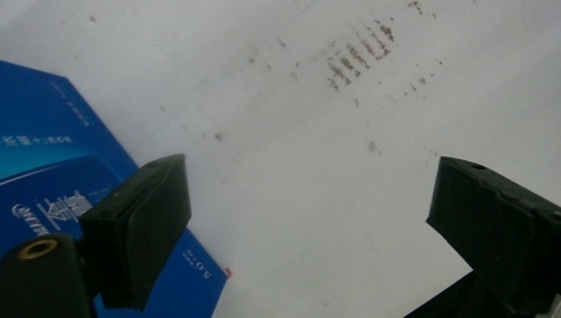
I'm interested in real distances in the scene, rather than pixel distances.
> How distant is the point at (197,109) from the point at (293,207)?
about 130 mm
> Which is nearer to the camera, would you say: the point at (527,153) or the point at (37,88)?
the point at (37,88)
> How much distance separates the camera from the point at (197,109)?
about 269 mm
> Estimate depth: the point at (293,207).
about 279 mm
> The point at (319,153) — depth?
about 273 mm
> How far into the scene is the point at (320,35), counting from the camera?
about 260 mm
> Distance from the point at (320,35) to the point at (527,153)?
about 225 mm
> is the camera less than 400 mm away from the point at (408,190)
yes
